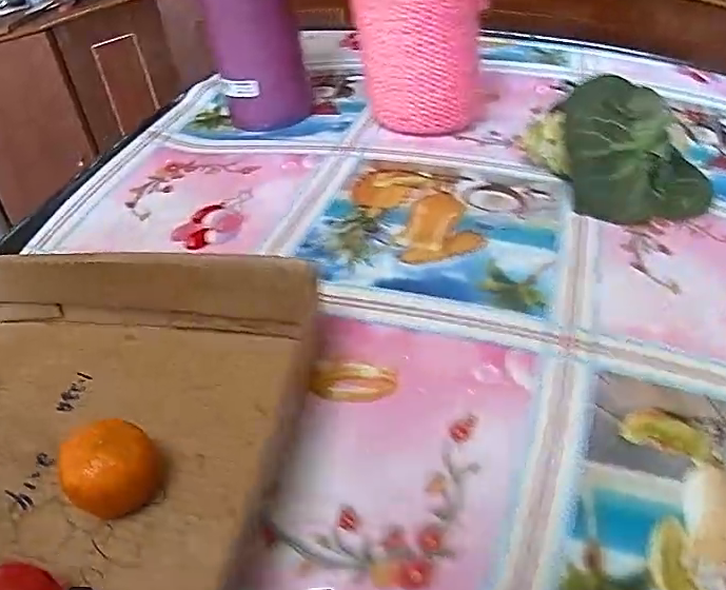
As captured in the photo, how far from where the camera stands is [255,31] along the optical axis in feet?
1.347

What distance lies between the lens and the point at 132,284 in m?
0.266

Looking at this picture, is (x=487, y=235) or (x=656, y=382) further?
(x=487, y=235)

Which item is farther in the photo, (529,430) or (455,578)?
(529,430)

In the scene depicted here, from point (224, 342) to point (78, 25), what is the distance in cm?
129.5

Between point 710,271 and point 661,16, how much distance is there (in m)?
0.970

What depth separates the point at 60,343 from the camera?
0.273 metres

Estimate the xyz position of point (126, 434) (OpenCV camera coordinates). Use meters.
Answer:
(-0.076, 0.044, 0.195)

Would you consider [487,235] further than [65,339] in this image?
Yes

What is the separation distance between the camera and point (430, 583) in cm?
18.0

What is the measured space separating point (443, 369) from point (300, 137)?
0.780ft

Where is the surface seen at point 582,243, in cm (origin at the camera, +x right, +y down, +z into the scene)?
(11.1, -2.9, 31.3)

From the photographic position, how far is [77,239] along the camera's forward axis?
0.355 metres

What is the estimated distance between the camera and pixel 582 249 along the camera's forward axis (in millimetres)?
310

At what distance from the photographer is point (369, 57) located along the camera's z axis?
0.401 metres

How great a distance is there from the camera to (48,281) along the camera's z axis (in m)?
0.275

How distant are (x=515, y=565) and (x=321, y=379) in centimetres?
10.5
